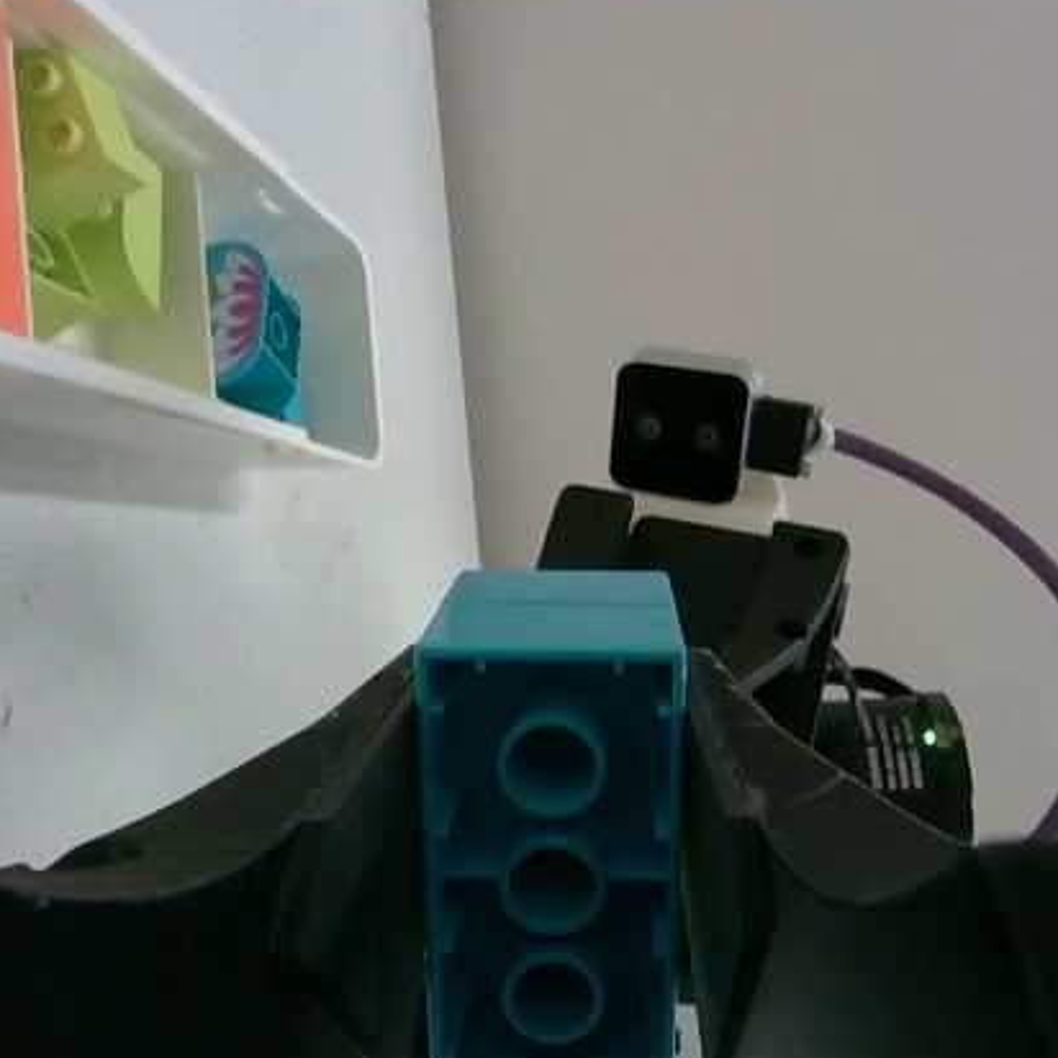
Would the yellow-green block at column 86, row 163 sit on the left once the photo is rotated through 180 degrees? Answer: No.
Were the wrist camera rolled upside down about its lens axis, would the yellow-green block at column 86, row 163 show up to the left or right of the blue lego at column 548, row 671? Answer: Right.
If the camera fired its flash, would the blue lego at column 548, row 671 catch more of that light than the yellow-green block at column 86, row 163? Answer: Yes.
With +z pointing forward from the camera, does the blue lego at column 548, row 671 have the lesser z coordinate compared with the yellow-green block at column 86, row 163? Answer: Yes.
